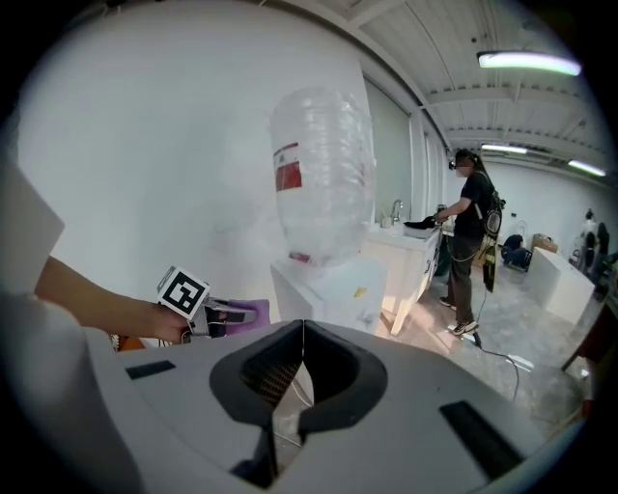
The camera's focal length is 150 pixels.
[INFO] the dispenser seen at <332, 289> camera range: 32 centimeters
[INFO] point <250, 290> camera depth: 74 centimeters
[INFO] point <411, 243> distance from viewpoint: 80 centimeters
[INFO] distance the dispenser seen at <332, 289> to point <411, 243>: 77 centimeters
[INFO] more distant: point <219, 241> or point <320, 299>: Point <219, 241>
[INFO] point <381, 248> distance from lens: 98 centimeters
[INFO] point <186, 165> distance from viewpoint: 46 centimeters
[INFO] camera range to point <228, 246>: 64 centimeters
